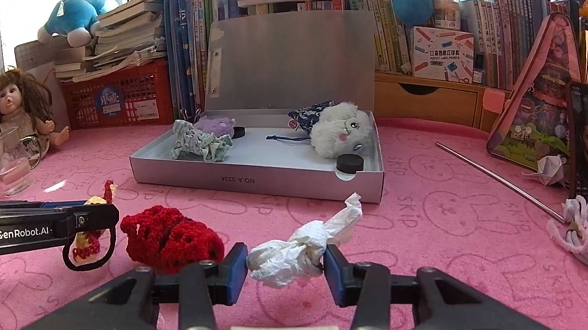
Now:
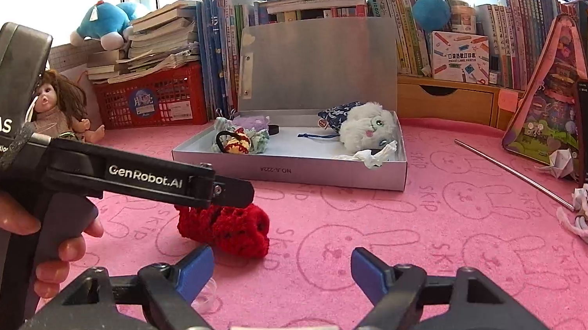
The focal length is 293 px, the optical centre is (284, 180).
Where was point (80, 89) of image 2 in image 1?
[45, 88]
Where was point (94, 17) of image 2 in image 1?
[61, 13]
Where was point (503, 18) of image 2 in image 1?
[490, 14]
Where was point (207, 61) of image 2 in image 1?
[174, 57]
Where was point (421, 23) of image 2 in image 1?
[402, 17]
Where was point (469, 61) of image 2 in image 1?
[452, 59]
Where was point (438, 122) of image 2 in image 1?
[418, 122]
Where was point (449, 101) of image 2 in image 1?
[430, 100]
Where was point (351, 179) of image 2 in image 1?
[321, 191]
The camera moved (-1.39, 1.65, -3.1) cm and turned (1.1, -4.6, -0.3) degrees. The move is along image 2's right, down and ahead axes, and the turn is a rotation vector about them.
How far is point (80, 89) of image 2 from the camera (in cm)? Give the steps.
Same point in image 1: (45, 88)
Lens distortion: too large to triangulate
Estimated depth ≈ 56.2 cm
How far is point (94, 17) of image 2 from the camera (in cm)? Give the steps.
Same point in image 1: (61, 13)
Lens distortion: too large to triangulate
Estimated depth ≈ 52.3 cm
